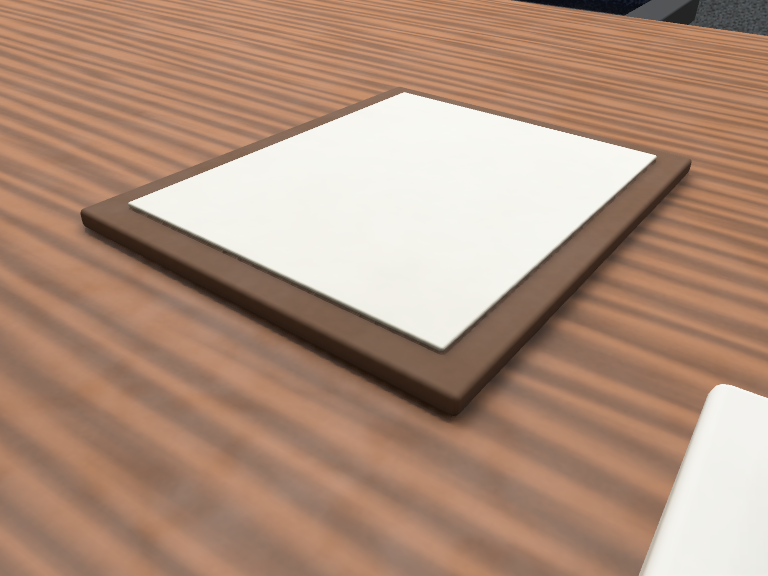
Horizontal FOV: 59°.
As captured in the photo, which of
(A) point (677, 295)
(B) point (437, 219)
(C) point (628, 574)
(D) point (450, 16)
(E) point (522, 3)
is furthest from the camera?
(E) point (522, 3)

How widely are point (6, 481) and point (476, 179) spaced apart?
1.009 feet

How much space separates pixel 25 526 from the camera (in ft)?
0.747

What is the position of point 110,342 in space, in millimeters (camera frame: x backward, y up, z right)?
(-311, -25, -125)

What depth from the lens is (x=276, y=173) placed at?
1.431 feet

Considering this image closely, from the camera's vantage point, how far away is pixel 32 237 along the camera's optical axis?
15.35 inches

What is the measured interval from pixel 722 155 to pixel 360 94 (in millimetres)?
310

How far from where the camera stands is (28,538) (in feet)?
0.734

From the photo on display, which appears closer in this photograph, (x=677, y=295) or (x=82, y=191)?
(x=677, y=295)

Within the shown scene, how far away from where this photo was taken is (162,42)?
765 mm

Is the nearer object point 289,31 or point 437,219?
point 437,219

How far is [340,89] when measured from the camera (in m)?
0.636

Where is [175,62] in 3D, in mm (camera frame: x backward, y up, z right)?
(-698, 232, -215)

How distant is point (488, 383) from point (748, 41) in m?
0.761

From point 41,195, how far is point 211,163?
0.109 metres

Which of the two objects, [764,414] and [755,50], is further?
[755,50]

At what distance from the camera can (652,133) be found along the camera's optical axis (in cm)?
55.8

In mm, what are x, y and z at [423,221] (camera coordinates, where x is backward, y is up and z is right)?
(-386, 38, 22)

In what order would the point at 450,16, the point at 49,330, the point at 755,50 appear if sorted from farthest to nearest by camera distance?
the point at 450,16, the point at 755,50, the point at 49,330

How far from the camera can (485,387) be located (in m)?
0.291

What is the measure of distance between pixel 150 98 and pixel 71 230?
24.5 centimetres

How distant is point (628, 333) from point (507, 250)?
0.075 m

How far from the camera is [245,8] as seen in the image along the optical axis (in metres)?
0.928
